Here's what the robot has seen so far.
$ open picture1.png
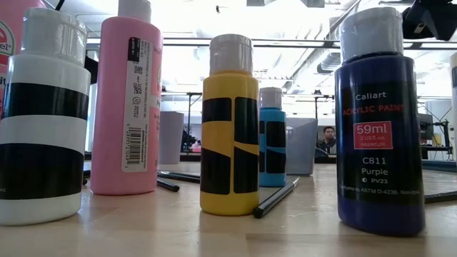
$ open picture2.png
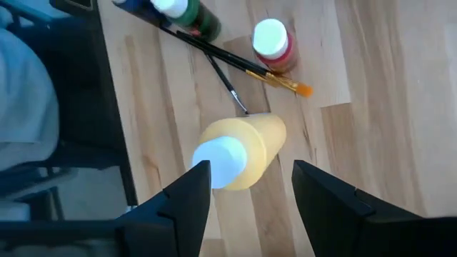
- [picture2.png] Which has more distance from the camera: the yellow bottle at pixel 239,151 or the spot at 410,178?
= spot at 410,178
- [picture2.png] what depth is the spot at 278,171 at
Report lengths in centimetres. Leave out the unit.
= 28.6
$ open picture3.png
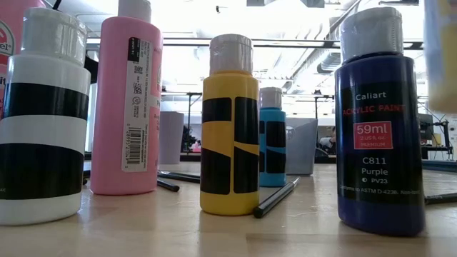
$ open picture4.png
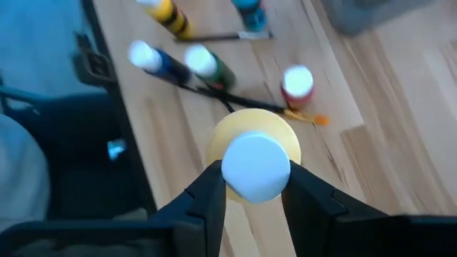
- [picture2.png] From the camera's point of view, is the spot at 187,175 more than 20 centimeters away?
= No.
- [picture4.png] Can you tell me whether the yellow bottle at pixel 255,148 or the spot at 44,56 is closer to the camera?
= yellow bottle at pixel 255,148
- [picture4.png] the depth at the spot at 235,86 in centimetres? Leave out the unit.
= 33.1
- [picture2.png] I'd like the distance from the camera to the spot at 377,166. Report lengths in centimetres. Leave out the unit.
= 25.1
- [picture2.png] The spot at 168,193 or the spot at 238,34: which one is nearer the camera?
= spot at 168,193
